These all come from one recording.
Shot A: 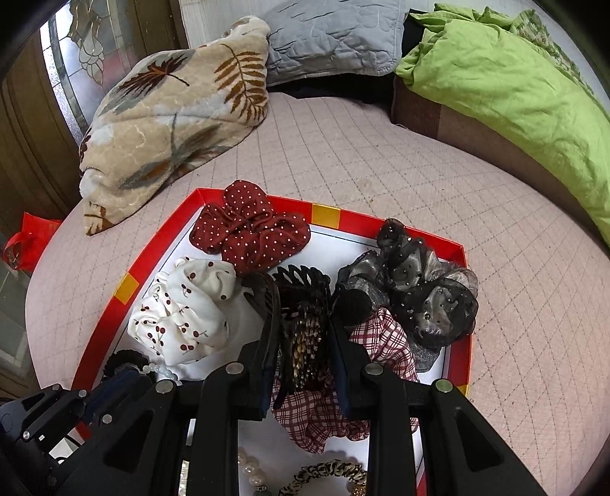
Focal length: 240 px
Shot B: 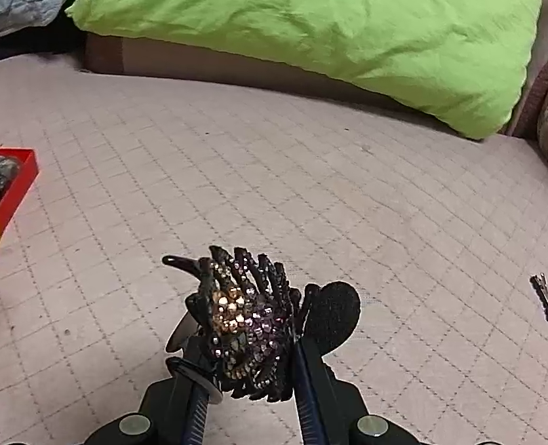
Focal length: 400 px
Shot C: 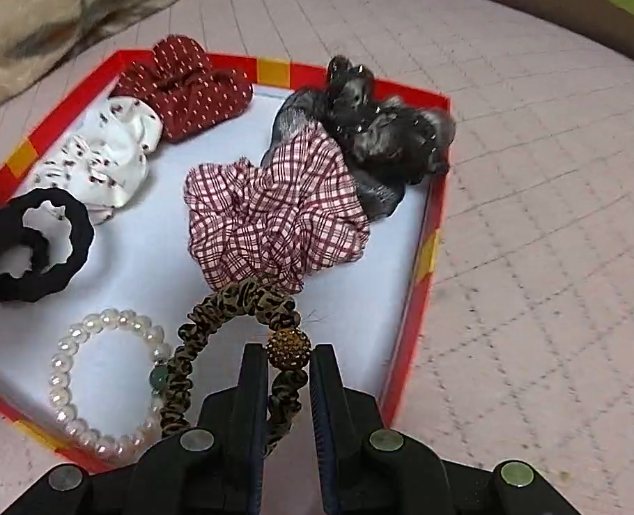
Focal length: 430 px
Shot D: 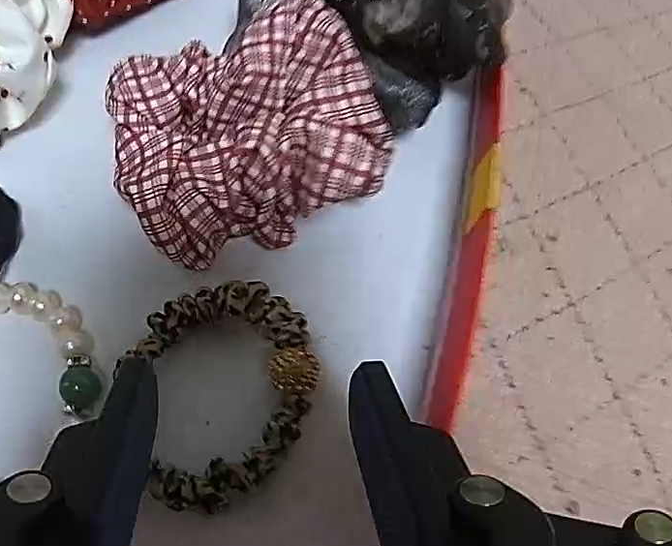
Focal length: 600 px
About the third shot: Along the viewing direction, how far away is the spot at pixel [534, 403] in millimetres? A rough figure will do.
179
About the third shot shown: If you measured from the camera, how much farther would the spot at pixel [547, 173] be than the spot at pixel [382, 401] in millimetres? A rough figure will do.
88
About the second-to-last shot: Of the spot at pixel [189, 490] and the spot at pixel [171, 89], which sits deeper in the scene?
spot at pixel [171, 89]
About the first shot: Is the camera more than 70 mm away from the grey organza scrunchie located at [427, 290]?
yes
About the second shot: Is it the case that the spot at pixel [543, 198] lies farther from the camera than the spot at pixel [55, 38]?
no
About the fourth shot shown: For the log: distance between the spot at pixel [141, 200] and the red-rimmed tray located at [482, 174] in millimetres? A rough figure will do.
103
